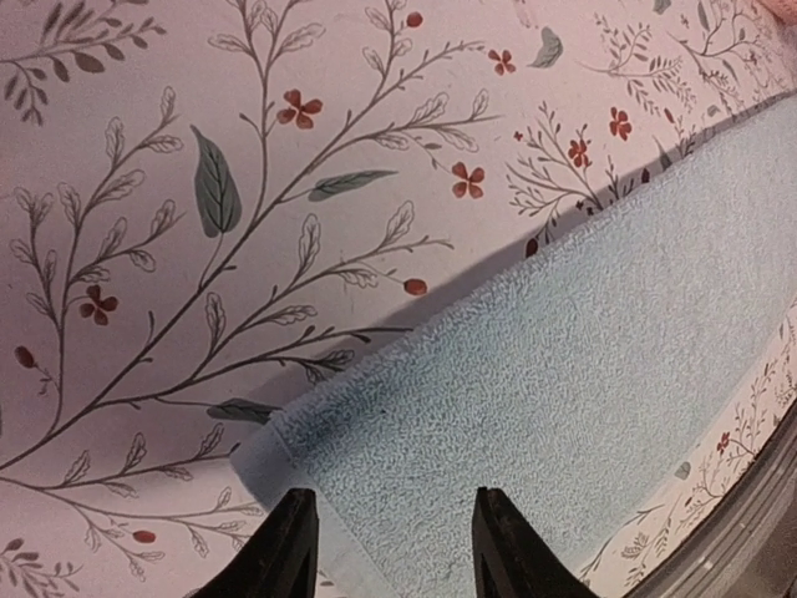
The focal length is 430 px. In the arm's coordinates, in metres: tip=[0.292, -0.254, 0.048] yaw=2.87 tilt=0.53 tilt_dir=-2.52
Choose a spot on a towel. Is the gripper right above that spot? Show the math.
Towel: at (563, 389)
Going straight down, the gripper lands at: (353, 448)
Offset right in the image ≈ 0.086 m
Offset up in the image ≈ 0.011 m
Image right, in the arm's axes = (cos(yaw), sin(yaw)) = (cos(2.87), sin(2.87)) = (-0.963, 0.268)
Image up, in the arm's axes = (-sin(yaw), cos(yaw)) = (-0.268, -0.963)
Move = offset right * image right + offset up * image up = 0.086 * (-0.963, 0.268) + 0.011 * (-0.268, -0.963) = (-0.086, 0.012) m
New position = tip + move = (0.292, -0.254) + (-0.086, 0.012) = (0.206, -0.242) m
Distance to move = sqrt((-0.086)^2 + 0.012^2) = 0.087 m
Lined up (within 0.02 m)? 0.087 >= 0.02, so no
